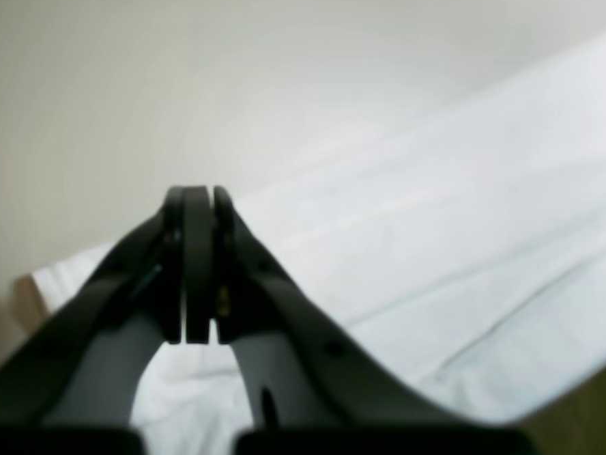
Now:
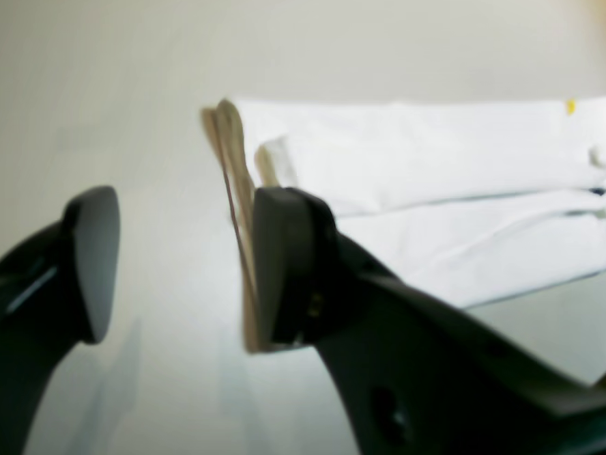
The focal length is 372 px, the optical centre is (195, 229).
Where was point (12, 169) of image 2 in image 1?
out of view
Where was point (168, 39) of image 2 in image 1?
out of view
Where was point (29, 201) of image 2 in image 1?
[6, 171]
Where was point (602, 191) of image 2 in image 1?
out of view
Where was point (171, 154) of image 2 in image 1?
[148, 93]
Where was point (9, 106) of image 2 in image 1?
out of view
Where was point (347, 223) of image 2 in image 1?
[368, 145]
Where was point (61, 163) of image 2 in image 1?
[31, 125]
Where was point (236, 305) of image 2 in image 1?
hidden
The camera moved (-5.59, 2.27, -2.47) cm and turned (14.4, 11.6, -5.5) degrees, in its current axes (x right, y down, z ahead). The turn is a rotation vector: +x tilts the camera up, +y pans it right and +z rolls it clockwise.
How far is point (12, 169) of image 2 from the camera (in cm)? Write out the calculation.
Match in image 1: out of view, so can't triangulate
Depth by eye ≈ 22.9 cm
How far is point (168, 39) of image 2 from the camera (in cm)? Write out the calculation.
Match in image 1: out of view, so can't triangulate
Depth by eye ≈ 29.4 cm
